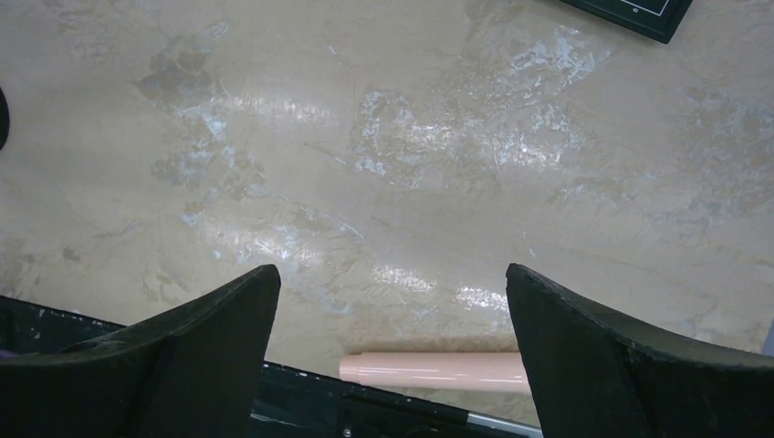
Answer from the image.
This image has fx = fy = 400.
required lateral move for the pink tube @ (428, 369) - right
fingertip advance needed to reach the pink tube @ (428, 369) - 7 centimetres
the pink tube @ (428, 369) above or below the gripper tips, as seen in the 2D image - below
